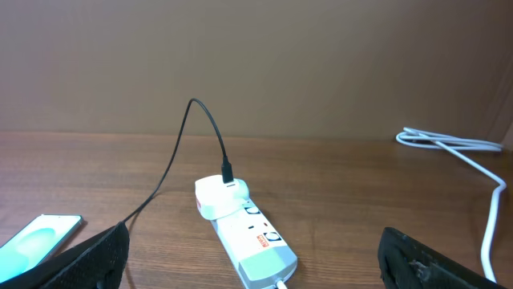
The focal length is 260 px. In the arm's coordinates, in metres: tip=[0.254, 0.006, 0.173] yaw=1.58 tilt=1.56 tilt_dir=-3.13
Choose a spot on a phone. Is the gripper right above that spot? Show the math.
Phone: pixel (30, 247)
Where the gripper would land: below the picture
Error right in the picture: about -0.275 m
Error up in the picture: about 0.161 m
Picture right, in the arm's axes = (cos(yaw), sin(yaw)) = (cos(1.58), sin(1.58)) = (-0.009, 1.000)
Picture up, in the arm's axes = (-sin(yaw), cos(yaw)) = (-1.000, -0.009)
Move = error right * picture right + error up * picture up = -0.275 * (-0.009, 1.000) + 0.161 * (-1.000, -0.009) = (-0.159, -0.276) m
Target = tip + move = (0.254, 0.006) + (-0.159, -0.276) = (0.095, -0.270) m
Length of the move = sqrt((-0.159)^2 + (-0.276)^2) = 0.319 m
Lined up (within 0.02 m)? 0.319 >= 0.02, so no
